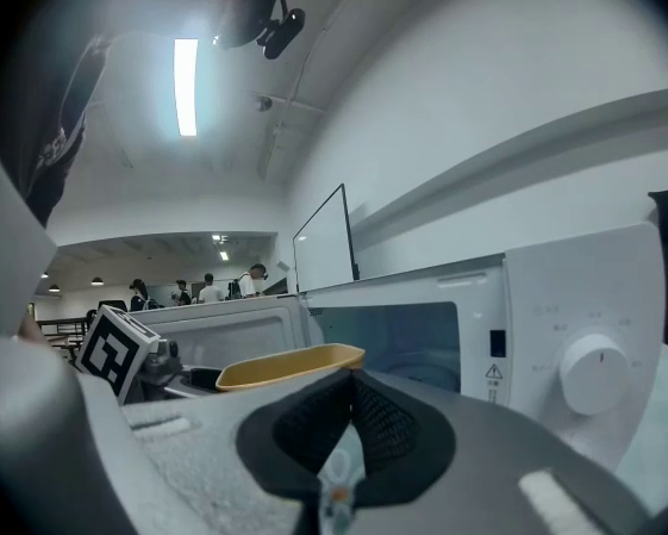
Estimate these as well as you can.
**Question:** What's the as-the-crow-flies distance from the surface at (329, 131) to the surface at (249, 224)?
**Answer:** It's about 1.83 m.

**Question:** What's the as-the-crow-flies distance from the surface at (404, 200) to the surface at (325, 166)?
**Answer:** It's about 1.14 m.

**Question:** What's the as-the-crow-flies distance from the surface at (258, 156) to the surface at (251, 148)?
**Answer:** It's about 0.21 m.

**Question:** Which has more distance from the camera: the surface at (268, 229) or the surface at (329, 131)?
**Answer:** The farther one is the surface at (268, 229).

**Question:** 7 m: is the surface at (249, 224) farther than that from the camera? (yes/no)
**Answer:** no

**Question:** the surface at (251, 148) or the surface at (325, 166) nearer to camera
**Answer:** Going with the surface at (325, 166).

